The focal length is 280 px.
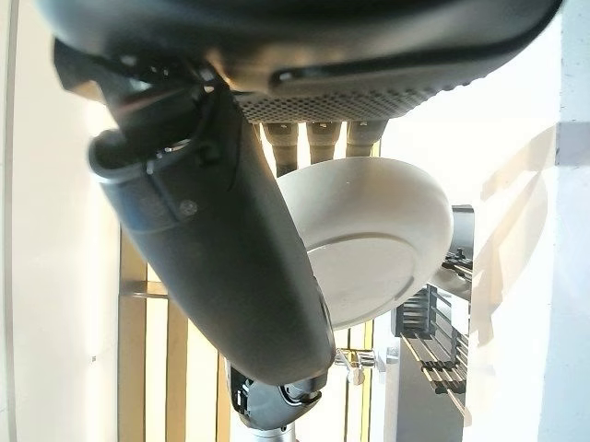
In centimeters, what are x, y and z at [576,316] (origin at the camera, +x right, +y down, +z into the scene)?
(19.1, 5.9, 18.7)

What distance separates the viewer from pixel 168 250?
0.059 meters

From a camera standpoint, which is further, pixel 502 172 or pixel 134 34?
pixel 502 172

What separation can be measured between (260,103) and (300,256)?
1.67 inches

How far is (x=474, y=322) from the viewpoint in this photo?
0.263 m

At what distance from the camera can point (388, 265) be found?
19.0cm

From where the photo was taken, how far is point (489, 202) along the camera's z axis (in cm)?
24.8

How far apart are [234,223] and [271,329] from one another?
3.4 centimetres

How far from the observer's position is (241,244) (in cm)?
6.3

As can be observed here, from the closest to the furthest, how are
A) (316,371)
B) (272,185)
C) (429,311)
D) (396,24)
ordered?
(396,24) → (272,185) → (316,371) → (429,311)

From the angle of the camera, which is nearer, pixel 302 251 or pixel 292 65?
pixel 292 65

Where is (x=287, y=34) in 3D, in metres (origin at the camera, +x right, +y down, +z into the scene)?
(-0.001, -0.029, 0.041)

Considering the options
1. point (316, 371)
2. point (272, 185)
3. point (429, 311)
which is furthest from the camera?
point (429, 311)

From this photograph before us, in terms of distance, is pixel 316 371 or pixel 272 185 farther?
pixel 316 371

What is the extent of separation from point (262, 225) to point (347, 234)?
11.1 cm

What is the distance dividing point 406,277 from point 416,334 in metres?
0.510

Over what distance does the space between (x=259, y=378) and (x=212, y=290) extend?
0.041m

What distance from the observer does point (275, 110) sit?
3.08 inches

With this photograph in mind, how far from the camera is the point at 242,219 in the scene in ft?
0.199

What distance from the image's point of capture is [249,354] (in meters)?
0.081

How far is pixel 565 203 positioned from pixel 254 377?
233mm

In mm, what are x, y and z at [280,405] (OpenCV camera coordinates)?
(-11, 140, 222)

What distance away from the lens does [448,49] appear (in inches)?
1.77
